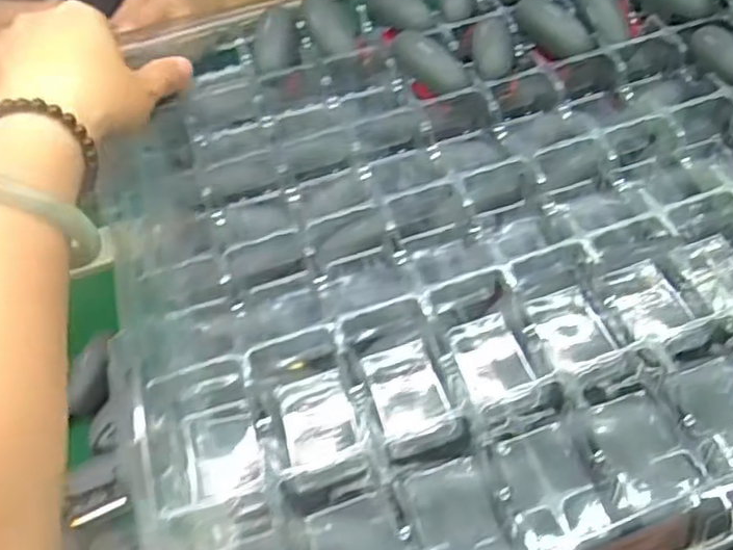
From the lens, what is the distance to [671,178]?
391 mm

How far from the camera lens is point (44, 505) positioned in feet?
0.859

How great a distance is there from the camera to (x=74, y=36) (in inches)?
15.05

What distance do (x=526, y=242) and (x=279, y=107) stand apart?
0.215 meters

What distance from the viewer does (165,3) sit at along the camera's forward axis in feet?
2.189

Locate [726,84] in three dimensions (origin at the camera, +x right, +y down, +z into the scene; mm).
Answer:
(216, -114, 389)

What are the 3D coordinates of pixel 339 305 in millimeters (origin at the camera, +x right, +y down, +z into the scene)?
(-11, 18, 379)

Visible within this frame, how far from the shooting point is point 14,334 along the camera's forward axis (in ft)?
0.902

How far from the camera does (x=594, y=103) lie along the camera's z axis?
0.453 meters

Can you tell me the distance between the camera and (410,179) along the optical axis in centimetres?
44.5

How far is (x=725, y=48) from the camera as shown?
1.308 feet

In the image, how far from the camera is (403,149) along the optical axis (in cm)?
45.2

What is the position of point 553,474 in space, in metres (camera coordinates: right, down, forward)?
(0.087, 0.092, 0.296)
